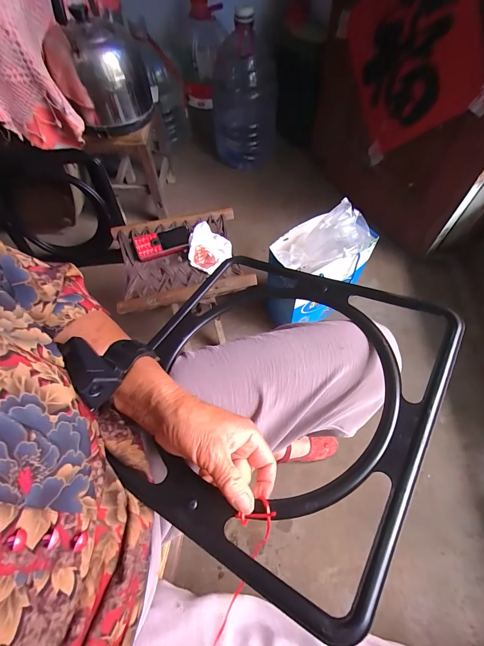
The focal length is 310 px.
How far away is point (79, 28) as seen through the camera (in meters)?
0.792

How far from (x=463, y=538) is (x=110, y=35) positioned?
1436 mm

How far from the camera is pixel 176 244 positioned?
27.53 inches

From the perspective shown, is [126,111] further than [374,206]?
No

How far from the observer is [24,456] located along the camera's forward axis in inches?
7.90

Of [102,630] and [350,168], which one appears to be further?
[350,168]

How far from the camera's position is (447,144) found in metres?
0.803

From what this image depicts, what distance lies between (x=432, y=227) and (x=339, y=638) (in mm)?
1001

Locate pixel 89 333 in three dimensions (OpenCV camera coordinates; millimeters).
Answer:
(-155, 13, 326)

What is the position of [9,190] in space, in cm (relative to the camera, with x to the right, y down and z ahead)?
(-68.9, -38.8, 99.0)

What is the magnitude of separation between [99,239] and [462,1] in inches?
44.27

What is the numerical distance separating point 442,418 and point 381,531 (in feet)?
2.124

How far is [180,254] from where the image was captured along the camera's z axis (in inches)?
27.83

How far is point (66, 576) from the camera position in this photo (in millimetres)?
208

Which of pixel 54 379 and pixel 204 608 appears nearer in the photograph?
pixel 54 379

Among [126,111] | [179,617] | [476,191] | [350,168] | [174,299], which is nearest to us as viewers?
[179,617]

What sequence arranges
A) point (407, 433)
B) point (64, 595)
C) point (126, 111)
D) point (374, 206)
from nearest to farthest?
point (64, 595)
point (407, 433)
point (126, 111)
point (374, 206)

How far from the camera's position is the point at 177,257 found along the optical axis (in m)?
0.702

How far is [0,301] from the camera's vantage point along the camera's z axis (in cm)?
23.6

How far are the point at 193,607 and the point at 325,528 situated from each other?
0.417 m

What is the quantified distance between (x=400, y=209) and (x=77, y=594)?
1.202 m

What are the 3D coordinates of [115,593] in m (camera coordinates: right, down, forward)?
(-0.096, 0.208, 0.230)

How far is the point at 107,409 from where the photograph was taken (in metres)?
0.328
